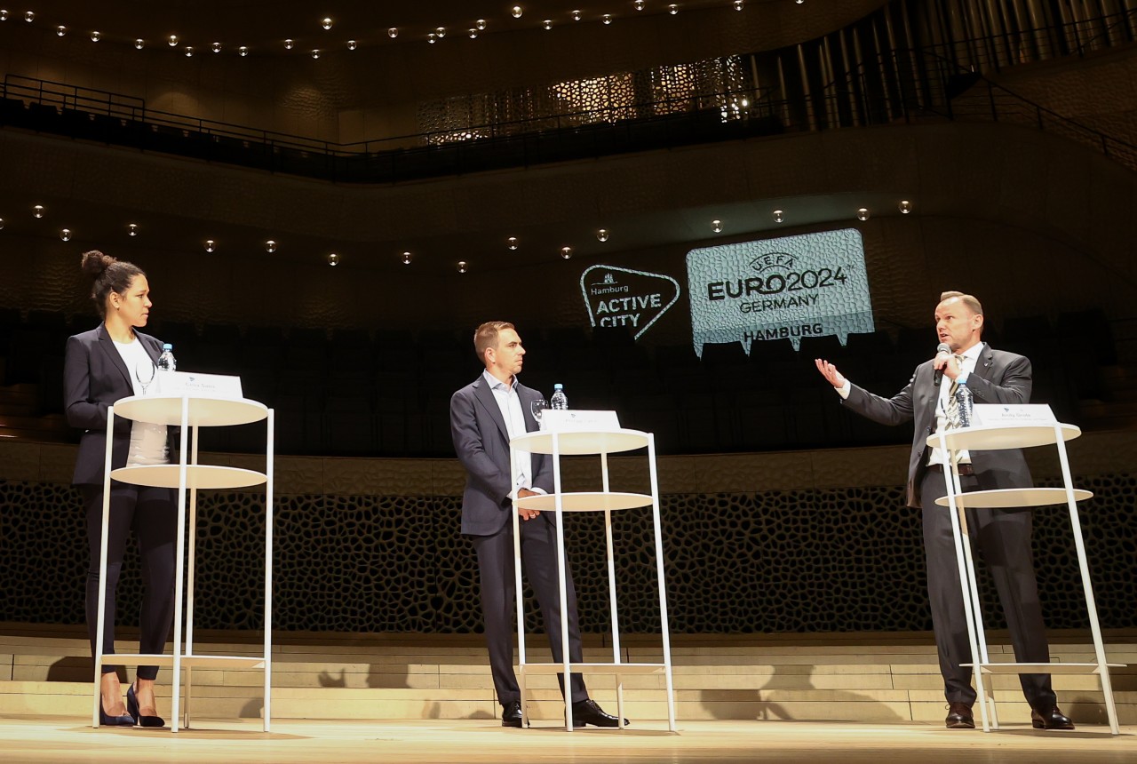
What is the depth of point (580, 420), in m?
2.945
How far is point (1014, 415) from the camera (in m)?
2.857
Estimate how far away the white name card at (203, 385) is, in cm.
263.5
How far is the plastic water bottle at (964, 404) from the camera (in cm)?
304.1
